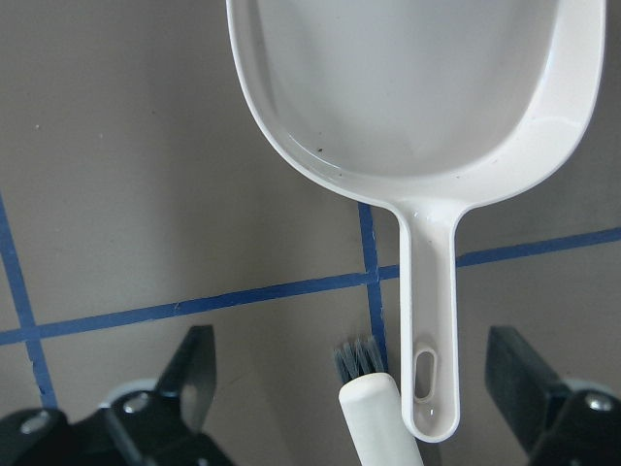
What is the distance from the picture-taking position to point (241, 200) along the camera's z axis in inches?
12.95

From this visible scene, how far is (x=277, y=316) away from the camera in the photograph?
0.340m

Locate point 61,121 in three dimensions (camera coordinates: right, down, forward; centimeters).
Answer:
(-17.3, -7.8, 30.9)

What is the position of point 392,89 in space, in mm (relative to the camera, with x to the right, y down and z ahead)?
(53, -97, 301)

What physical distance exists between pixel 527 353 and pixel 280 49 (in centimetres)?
23.8

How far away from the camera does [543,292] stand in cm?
36.4

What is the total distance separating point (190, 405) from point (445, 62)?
0.275m

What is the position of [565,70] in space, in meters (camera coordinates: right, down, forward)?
(0.165, -0.107, 0.293)

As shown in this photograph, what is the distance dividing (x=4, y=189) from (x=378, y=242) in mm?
267

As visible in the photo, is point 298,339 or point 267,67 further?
point 298,339

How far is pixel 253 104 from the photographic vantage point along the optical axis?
27.2 centimetres

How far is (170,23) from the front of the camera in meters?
0.312

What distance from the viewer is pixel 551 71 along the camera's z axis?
29.9 centimetres

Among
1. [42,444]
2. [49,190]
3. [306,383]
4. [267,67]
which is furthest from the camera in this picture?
[306,383]

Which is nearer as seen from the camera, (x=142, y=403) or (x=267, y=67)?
(x=142, y=403)

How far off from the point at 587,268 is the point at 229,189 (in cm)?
29.3

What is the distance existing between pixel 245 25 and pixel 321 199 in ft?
0.417

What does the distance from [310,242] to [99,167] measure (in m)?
0.159

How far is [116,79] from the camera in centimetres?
31.1

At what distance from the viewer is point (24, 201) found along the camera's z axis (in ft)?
1.019

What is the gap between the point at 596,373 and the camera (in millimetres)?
375

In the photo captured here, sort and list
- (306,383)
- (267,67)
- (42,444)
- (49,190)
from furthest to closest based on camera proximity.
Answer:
(306,383)
(49,190)
(267,67)
(42,444)

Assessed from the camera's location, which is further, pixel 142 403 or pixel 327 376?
pixel 327 376
